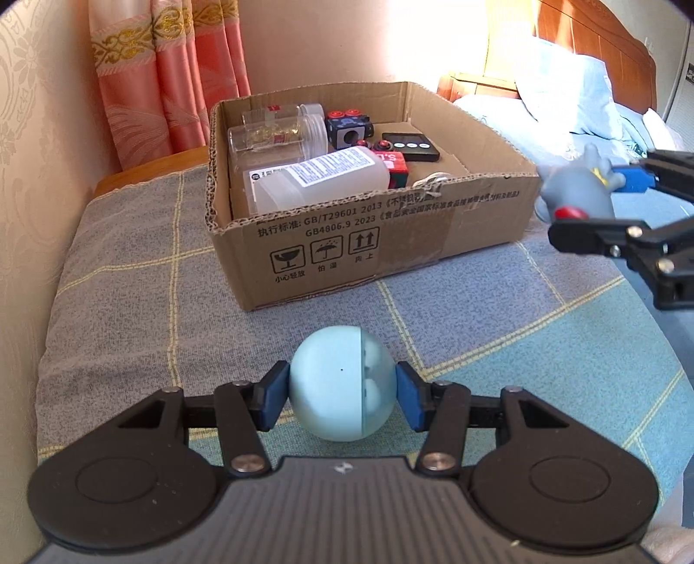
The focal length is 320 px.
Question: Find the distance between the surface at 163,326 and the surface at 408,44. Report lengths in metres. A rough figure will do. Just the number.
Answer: 1.19

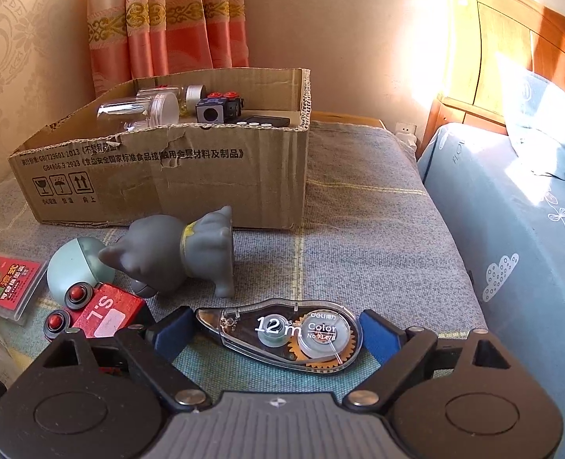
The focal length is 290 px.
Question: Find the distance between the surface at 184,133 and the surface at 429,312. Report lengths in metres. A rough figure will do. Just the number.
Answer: 0.18

